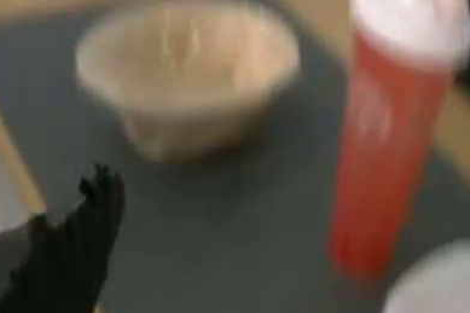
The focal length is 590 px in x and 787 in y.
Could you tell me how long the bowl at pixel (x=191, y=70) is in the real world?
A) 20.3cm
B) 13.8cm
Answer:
A)
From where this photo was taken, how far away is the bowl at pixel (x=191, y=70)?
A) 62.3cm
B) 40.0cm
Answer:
A)
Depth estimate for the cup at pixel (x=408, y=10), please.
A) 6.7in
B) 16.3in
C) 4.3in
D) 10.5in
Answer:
B)
